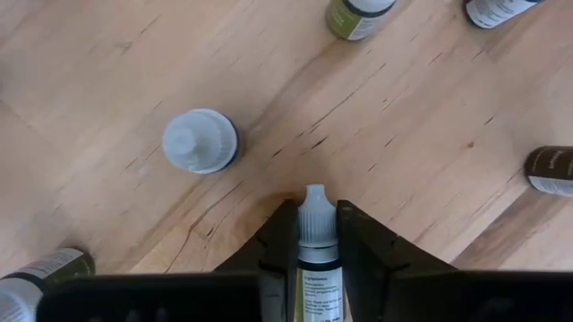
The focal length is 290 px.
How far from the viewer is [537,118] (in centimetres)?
11.8

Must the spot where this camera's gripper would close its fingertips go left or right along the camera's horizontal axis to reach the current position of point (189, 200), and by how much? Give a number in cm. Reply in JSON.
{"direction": "left", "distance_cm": 4.9}

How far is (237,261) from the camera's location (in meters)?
0.063

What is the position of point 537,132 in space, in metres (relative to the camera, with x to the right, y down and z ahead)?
(0.101, -0.012, 0.118)

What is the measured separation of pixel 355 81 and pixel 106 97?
0.093 m

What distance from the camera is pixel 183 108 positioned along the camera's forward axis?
0.353ft

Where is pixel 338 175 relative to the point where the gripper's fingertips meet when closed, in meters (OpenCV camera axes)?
(0.008, -0.013, 0.004)

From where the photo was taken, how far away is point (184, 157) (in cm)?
6.5

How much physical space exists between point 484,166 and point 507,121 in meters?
0.021

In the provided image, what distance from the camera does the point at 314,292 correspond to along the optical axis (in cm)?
9.8

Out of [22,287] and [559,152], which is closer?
[22,287]

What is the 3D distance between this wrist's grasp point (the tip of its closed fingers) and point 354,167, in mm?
22

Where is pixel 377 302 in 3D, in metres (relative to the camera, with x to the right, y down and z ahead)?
(0.019, 0.031, 0.064)

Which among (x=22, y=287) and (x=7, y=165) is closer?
(x=22, y=287)

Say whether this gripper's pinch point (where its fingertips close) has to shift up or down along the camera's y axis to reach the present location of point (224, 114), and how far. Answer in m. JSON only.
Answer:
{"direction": "up", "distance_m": 0.036}

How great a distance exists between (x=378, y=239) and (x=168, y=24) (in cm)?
10.2

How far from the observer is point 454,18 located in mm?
113

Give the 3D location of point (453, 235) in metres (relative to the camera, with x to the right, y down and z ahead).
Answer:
(0.066, 0.030, 0.118)

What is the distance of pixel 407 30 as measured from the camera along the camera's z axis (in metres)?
0.112

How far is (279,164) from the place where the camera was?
111 millimetres

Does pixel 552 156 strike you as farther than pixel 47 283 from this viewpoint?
Yes

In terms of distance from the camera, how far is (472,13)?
0.109m

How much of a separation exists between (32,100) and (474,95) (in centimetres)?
16.7

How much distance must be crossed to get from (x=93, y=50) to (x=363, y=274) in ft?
0.384

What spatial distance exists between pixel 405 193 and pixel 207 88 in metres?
0.087
